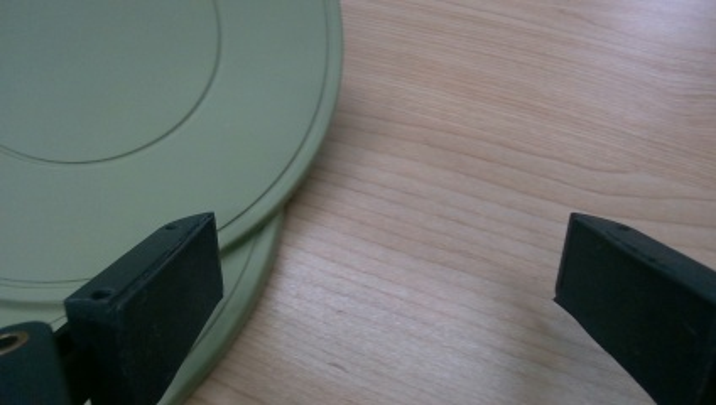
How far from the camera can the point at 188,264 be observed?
6.9cm

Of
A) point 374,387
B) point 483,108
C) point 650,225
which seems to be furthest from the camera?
point 483,108

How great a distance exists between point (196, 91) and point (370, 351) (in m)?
0.104

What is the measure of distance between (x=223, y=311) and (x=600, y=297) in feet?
0.300

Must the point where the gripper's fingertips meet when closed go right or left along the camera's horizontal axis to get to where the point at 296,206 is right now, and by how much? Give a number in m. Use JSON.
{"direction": "left", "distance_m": 0.030}

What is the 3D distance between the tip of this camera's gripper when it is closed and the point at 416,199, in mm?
19

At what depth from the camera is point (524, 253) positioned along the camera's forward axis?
114 mm

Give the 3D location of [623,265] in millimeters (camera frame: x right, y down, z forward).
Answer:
(50, 12, 68)

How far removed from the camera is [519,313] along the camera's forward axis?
0.105m

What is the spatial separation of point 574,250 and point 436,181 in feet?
0.187

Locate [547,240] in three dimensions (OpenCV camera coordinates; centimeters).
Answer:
(6.0, 1.2, 11.6)

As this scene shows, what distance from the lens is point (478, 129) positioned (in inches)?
5.56

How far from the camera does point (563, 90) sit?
0.150 meters

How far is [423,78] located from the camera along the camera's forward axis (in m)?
0.158

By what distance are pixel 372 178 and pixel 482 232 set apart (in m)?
0.042

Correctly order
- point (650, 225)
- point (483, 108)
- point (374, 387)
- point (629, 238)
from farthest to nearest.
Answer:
point (483, 108) > point (650, 225) > point (374, 387) > point (629, 238)

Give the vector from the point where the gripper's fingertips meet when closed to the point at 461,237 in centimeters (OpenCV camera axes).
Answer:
(2.5, 0.5, 0.6)

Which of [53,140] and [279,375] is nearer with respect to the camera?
[279,375]

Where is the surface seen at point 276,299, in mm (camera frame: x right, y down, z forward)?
(-24, 29, 110)

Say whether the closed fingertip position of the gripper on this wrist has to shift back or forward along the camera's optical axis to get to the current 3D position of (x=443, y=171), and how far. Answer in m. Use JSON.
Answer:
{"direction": "forward", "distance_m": 0.019}

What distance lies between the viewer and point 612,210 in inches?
4.74

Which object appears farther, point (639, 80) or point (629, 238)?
point (639, 80)

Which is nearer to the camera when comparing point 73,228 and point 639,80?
point 73,228

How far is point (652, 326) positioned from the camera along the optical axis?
0.064m

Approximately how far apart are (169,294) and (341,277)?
57 millimetres

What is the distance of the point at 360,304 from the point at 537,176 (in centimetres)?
7.7

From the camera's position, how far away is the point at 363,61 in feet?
0.543
